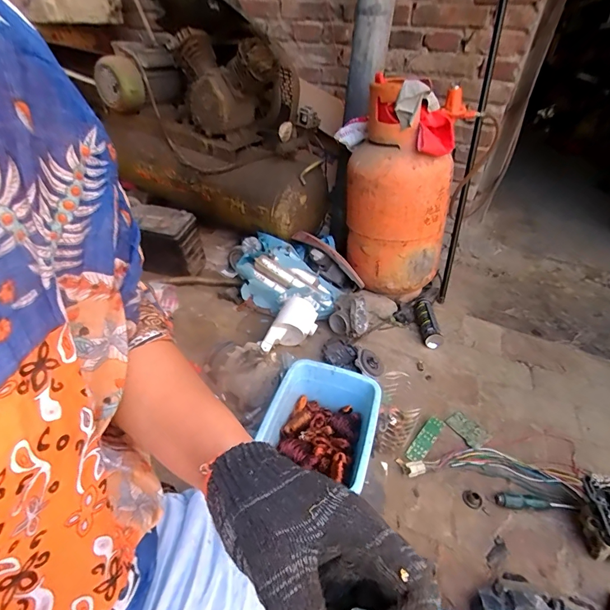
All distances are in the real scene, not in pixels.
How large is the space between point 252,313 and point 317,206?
17.42 inches

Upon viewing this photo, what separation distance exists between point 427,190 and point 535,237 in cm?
73.5

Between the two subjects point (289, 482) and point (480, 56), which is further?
point (480, 56)

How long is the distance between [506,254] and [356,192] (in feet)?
2.402

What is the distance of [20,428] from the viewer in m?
0.188

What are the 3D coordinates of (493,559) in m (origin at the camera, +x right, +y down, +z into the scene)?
(0.338, 0.456, 0.670)

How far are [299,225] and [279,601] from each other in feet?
3.767

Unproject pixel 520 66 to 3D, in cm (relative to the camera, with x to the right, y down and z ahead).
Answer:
(67.0, -74.3, 116.3)

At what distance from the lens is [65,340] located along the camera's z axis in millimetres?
216

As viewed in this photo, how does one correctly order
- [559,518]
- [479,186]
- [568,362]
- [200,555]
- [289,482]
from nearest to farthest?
[289,482]
[200,555]
[559,518]
[568,362]
[479,186]

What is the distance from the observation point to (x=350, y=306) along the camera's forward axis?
1.039 m

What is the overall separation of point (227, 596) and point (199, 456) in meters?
0.200

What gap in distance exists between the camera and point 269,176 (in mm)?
1206

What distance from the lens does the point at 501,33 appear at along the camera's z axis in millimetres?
1098

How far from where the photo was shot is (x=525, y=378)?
1.032 metres

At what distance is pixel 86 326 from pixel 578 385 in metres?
1.181

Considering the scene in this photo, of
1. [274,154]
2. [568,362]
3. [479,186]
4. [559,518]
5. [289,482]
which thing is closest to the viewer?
[289,482]

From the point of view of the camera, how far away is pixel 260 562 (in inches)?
6.99

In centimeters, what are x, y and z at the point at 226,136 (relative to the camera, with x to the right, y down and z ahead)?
(-26.0, -55.6, 123.1)

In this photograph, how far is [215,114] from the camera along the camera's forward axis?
1176mm

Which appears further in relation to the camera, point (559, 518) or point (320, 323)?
point (320, 323)

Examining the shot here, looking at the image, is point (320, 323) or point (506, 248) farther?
point (506, 248)

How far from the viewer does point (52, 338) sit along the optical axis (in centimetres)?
20.9
